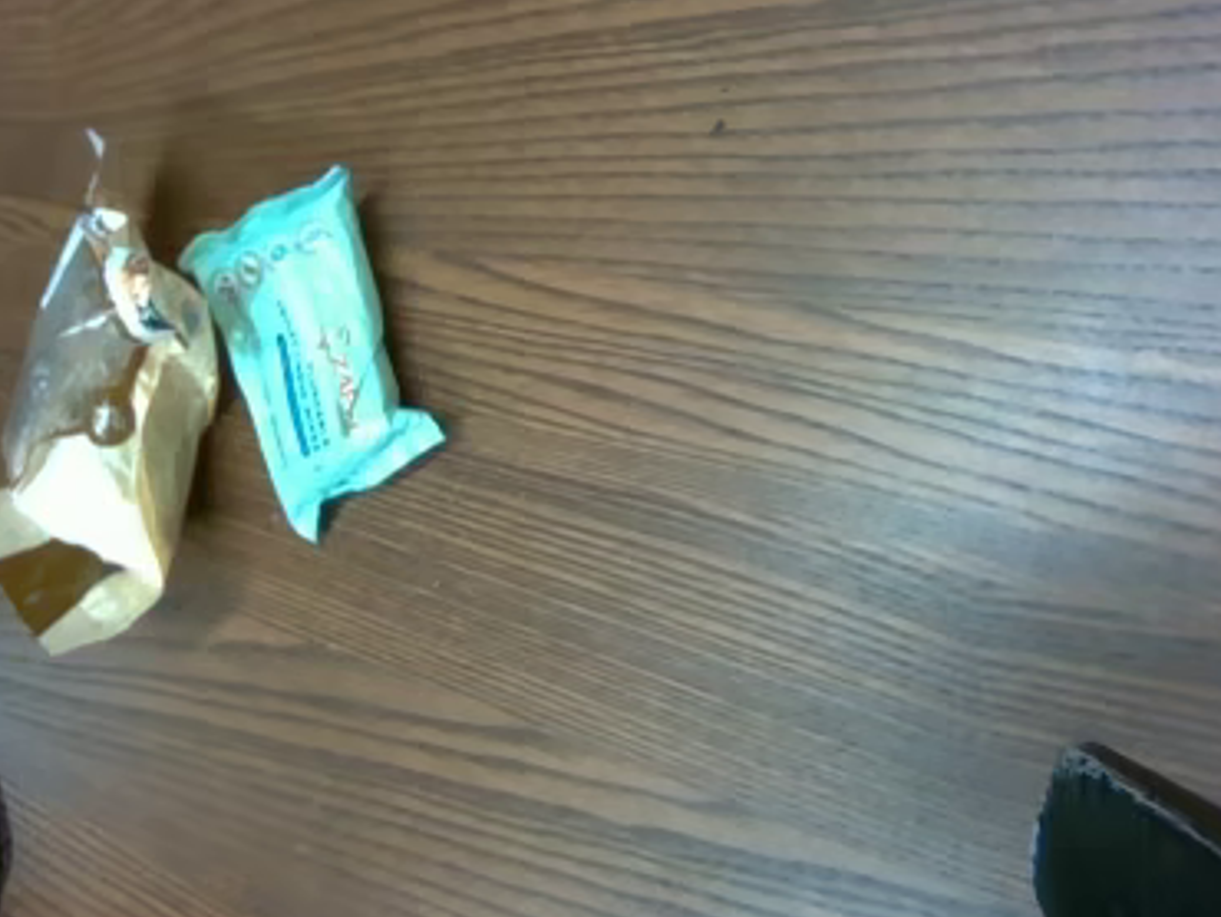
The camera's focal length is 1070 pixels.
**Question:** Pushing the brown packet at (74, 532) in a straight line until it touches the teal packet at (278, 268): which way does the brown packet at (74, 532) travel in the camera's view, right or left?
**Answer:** right

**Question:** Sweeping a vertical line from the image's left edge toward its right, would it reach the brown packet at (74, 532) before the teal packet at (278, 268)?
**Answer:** yes

